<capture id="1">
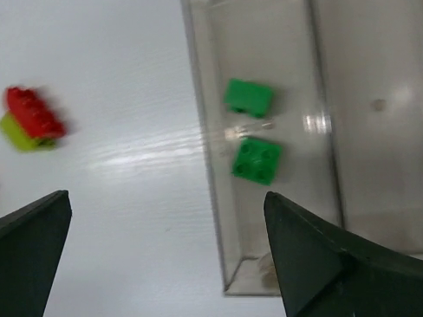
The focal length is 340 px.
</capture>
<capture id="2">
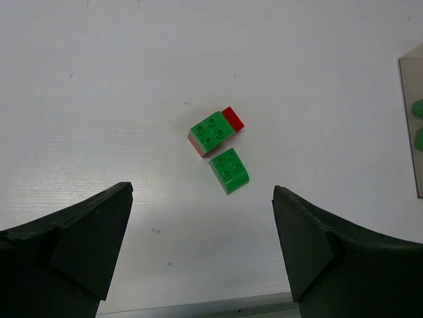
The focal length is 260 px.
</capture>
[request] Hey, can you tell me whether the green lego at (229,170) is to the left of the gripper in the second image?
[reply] Nope.
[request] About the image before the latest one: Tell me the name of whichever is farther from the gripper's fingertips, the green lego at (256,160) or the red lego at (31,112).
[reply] The red lego.
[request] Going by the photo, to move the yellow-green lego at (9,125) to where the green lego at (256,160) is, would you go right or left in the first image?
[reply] Right.
